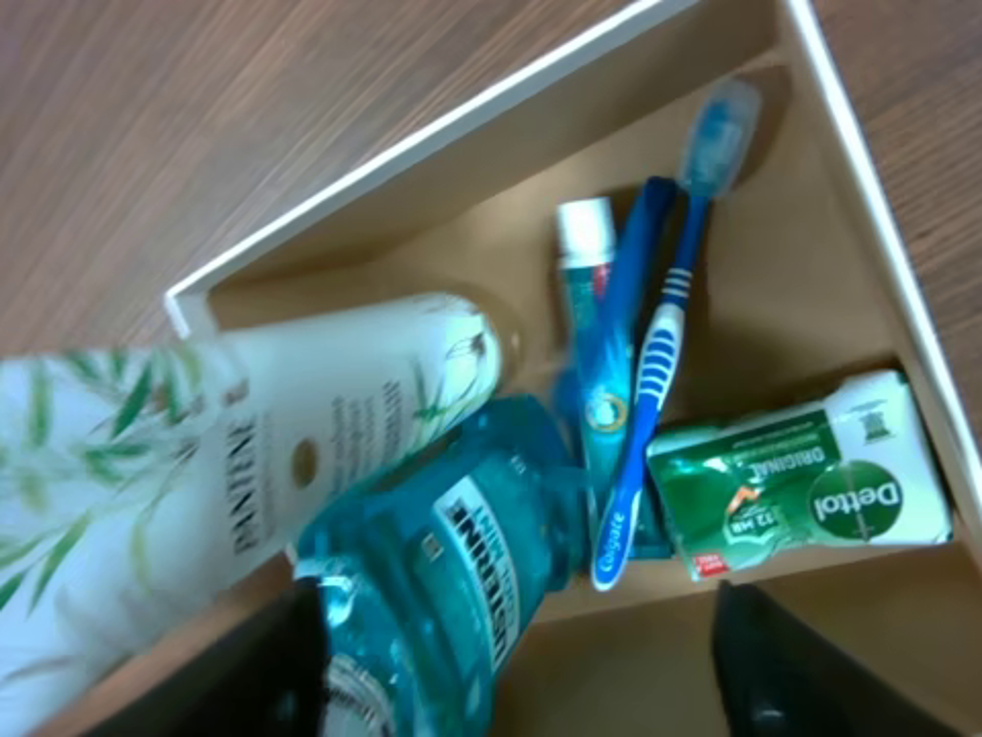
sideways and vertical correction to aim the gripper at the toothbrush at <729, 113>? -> 6.3 centimetres to the right, 5.6 centimetres up
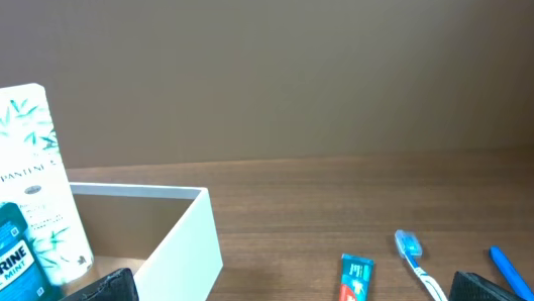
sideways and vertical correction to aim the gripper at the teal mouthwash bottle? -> 23.1 centimetres to the left, 13.2 centimetres down
